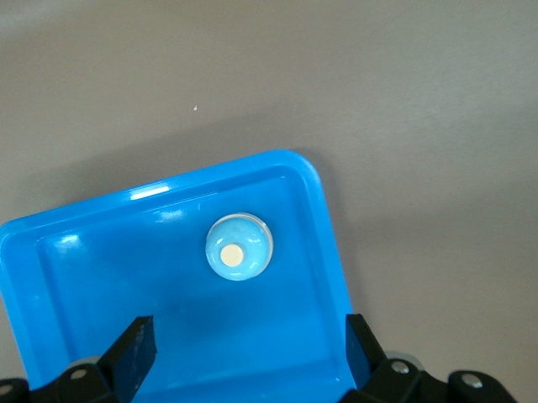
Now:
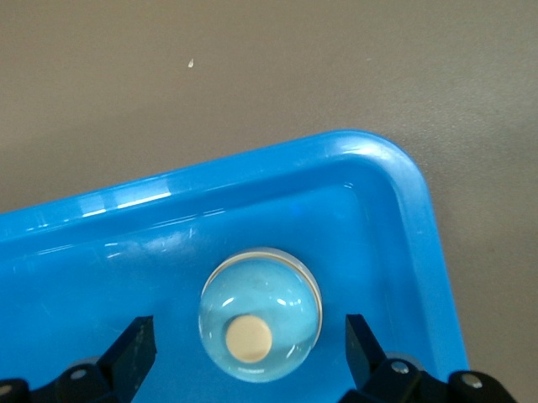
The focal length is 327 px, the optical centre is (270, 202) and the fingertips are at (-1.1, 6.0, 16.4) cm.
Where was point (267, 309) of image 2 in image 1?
[242, 242]
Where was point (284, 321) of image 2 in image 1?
[250, 248]
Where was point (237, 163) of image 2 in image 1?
[221, 168]
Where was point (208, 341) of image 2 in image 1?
[211, 257]
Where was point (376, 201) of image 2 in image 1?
[297, 186]
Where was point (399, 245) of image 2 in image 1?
[307, 208]
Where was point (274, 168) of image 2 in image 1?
[241, 170]
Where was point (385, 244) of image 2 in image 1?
[303, 208]
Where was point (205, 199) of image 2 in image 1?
[206, 187]
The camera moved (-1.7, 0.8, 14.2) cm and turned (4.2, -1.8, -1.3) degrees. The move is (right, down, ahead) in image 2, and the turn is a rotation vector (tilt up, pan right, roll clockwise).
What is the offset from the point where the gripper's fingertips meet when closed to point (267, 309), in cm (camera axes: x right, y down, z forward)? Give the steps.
In image 1: (242, 242)
Lens distortion: small
With the camera's turn undone = (242, 242) rotated by (-4.2, 1.8, 1.3) degrees = (251, 266)
Parallax in y = 266 - 309 = -43 px
Pixels from centre = 266 - 202 = 64 px
Depth = (focal length * move down - pixels from centre * move ahead) / parallax = (327 * 0.8 - 64 * 14.2) / (-43) = (261.6 - 908.8) / (-43) = -647.2 / (-43) = 15.1 cm
Right of the camera = (x - centre x) * depth / focal length = (267 - 270) * 15.1 / 327 = -0.1 cm
Down from the camera = (y - centre y) * depth / focal length = (309 - 202) * 15.1 / 327 = 4.9 cm
Offset = (right, down, depth) - fingertips = (-0.1, 4.9, 15.1) - (-1.1, 6.0, 16.4) = (1.0, -1.1, -1.3) cm
If I closed now, would that point be between the fingertips? maybe
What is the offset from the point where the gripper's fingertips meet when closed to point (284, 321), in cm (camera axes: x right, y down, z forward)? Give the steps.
In image 1: (250, 248)
Lens distortion: small
With the camera's turn undone = (250, 248) rotated by (-4.2, 1.8, 1.3) degrees = (259, 272)
Parallax in y = 272 - 321 = -49 px
Pixels from centre = 272 - 202 = 70 px
Depth = (focal length * move down - pixels from centre * move ahead) / parallax = (327 * 0.8 - 70 * 14.2) / (-49) = (261.6 - 994) / (-49) = -732.4 / (-49) = 14.9 cm
Right of the camera = (x - centre x) * depth / focal length = (284 - 270) * 14.9 / 327 = 0.6 cm
Down from the camera = (y - centre y) * depth / focal length = (321 - 202) * 14.9 / 327 = 5.4 cm
Offset = (right, down, depth) - fingertips = (0.6, 5.4, 14.9) - (-1.1, 6.0, 16.4) = (1.7, -0.6, -1.5) cm
If I closed now, would that point be between the fingertips? yes
